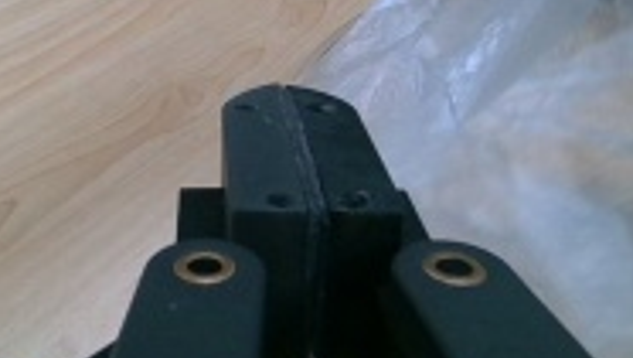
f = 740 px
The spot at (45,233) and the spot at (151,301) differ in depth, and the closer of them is the spot at (151,301).
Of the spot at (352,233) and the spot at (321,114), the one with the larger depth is the spot at (321,114).
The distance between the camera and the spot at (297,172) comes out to 3.5 inches.
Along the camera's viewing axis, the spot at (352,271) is 3.3 inches out.
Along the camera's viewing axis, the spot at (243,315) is 2.6 inches out.
